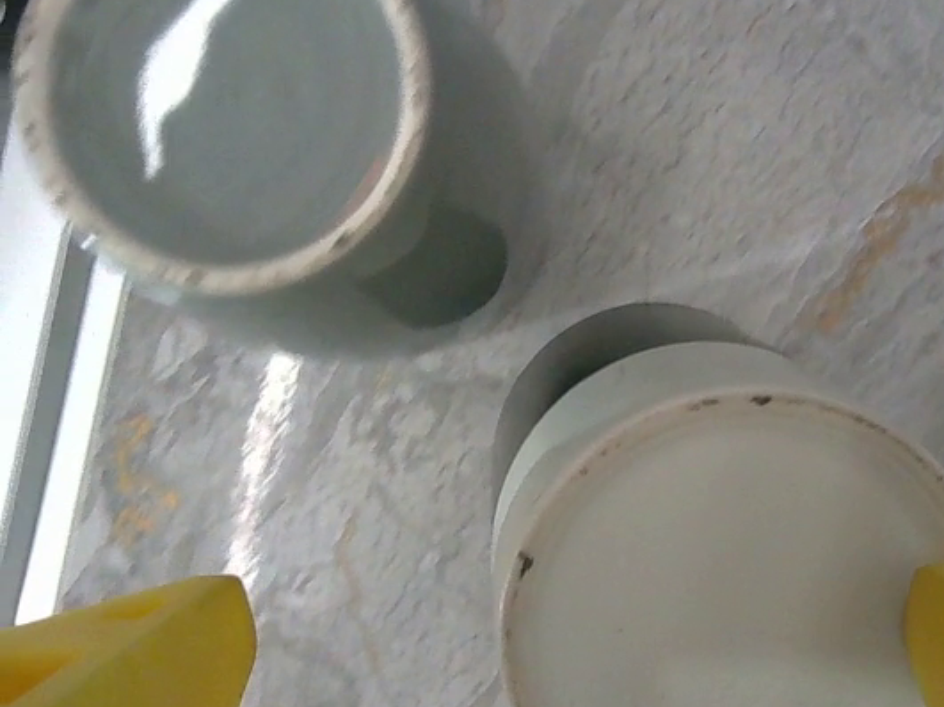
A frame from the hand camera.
Query: Scanning the picture left to right like English text, which would you reach first, the grey-green mug at (223,93) or the upside-down mug at (729,571)?
Result: the grey-green mug
Query: From the camera's view, which way, right or left, would the gripper need to slide to meet the grey-green mug at (223,93)?
Result: left
Query: If the picture were flipped upside down, would the grey-green mug at (223,93) be below the upside-down mug at (729,571)?
Result: yes
